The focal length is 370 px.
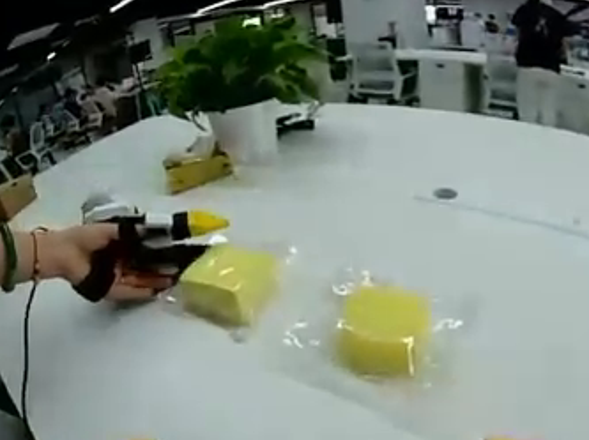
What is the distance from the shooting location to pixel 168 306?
0.415 m

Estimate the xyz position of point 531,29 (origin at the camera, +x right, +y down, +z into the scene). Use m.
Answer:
(1.613, -1.458, 2.026)

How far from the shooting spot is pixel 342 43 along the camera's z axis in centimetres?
499.3

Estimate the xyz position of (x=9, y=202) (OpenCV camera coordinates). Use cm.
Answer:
(-89.9, -10.1, 93.4)

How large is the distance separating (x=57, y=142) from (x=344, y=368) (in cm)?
582.1

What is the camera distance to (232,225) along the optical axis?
565mm

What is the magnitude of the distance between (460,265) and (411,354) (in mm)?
163

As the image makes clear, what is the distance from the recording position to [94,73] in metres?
4.848

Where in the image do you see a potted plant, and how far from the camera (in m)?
(234, 87), 0.722 m

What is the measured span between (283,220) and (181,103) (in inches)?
16.25

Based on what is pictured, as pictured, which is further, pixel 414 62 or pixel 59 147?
pixel 59 147

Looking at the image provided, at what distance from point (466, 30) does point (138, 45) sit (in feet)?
15.404

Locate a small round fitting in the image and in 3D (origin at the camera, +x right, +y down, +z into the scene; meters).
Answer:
[443,193], at (0.231, -0.047, 0.557)

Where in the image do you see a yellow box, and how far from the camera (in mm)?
(197, 170), 729 mm

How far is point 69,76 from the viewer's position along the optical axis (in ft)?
15.421

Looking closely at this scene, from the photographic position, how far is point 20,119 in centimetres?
439.0

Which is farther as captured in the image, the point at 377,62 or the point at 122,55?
the point at 122,55

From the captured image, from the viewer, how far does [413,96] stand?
3.100 meters

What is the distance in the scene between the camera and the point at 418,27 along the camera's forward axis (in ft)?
16.020
